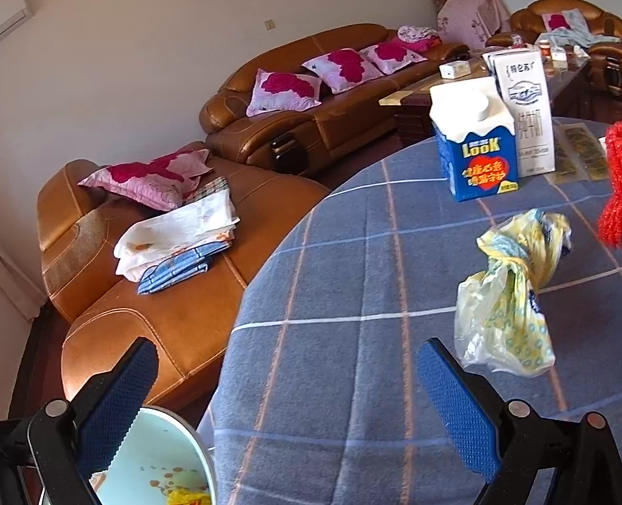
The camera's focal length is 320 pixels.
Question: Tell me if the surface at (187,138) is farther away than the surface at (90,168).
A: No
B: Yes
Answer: B

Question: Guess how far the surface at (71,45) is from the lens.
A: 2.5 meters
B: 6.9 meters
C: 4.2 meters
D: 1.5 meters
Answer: D

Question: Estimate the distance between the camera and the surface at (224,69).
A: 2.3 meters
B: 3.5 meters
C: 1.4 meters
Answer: A

